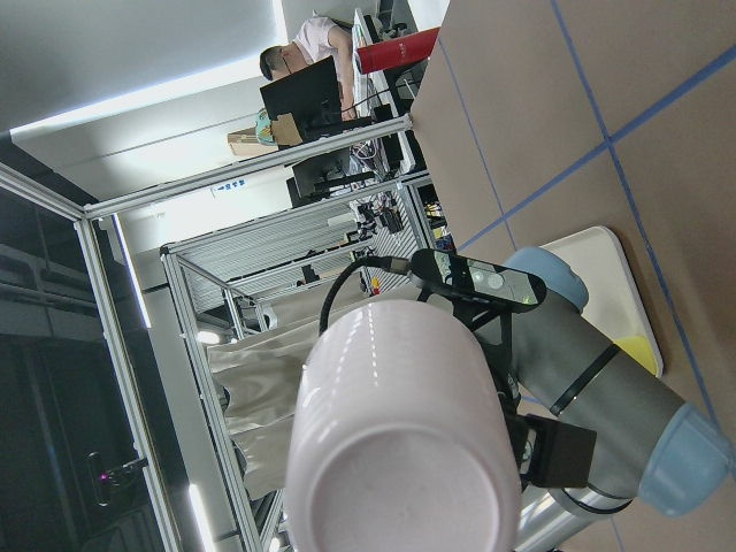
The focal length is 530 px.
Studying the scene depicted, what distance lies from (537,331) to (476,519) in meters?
0.308

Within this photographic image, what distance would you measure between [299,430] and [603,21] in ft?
1.973

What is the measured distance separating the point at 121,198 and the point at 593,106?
1.178 m

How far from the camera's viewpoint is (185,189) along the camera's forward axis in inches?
55.61

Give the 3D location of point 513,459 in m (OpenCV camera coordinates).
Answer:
(0.049, 0.062, 0.179)

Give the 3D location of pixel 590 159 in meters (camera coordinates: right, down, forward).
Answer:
(0.291, -0.151, 0.699)

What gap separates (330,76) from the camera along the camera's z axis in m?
2.166

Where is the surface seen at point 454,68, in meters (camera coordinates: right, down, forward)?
(0.170, -0.409, 1.057)

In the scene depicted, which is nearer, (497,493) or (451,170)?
(497,493)

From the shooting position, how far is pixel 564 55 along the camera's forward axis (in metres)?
0.687

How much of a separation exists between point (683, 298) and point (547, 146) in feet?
0.997

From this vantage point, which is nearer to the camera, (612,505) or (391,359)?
(391,359)

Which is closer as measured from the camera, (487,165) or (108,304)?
(487,165)

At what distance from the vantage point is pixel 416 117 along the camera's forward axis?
1418 mm

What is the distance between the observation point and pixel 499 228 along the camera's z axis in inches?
42.74

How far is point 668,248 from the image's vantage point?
60.6cm

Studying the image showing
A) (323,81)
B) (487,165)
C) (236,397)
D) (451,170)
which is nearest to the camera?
(487,165)

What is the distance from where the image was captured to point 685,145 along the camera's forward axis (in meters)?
0.531

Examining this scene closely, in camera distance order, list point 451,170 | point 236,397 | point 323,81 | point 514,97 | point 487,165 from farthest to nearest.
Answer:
1. point 323,81
2. point 236,397
3. point 451,170
4. point 487,165
5. point 514,97

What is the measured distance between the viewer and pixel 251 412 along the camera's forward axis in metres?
1.902

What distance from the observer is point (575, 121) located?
2.325 feet

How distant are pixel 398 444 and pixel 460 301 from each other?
8.19 inches

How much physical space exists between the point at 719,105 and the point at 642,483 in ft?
1.115
